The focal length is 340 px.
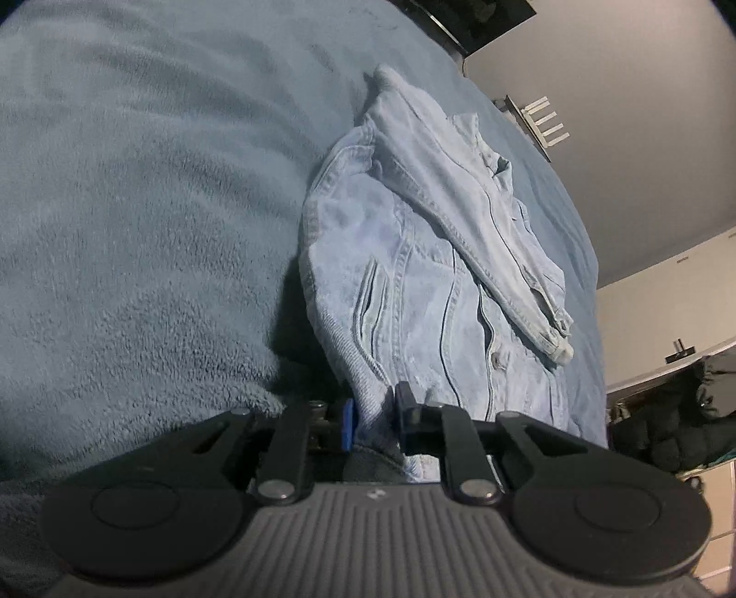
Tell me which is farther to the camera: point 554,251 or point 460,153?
point 554,251

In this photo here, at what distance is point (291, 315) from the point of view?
20.5 cm

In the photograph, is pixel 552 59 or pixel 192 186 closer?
pixel 192 186

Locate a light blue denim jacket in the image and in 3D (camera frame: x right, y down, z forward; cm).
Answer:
(414, 285), at (3.7, -1.7, 30.1)

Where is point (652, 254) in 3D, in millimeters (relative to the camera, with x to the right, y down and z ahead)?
(2455, -449, 2264)

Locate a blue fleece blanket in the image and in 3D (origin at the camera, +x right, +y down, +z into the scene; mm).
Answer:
(138, 230), at (-121, -39, 146)

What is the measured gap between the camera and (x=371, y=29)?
0.510m

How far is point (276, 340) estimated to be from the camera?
0.627 ft

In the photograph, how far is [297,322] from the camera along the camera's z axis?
20.6 centimetres

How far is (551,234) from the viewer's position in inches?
33.09

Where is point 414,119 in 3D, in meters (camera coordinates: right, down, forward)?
(0.050, -0.225, 0.373)

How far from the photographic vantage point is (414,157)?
35.1cm

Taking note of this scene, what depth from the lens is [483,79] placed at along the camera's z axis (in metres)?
1.551

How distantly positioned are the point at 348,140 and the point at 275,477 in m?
0.292

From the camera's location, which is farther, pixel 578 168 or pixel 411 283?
pixel 578 168

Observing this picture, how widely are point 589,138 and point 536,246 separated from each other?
174.0 cm

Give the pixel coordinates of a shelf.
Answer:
[667,414]

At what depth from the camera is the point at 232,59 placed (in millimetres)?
209

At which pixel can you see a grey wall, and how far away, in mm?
(621,115), 1453 mm

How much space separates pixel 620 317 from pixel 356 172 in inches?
127.80

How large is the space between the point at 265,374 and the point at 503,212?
17.16 inches
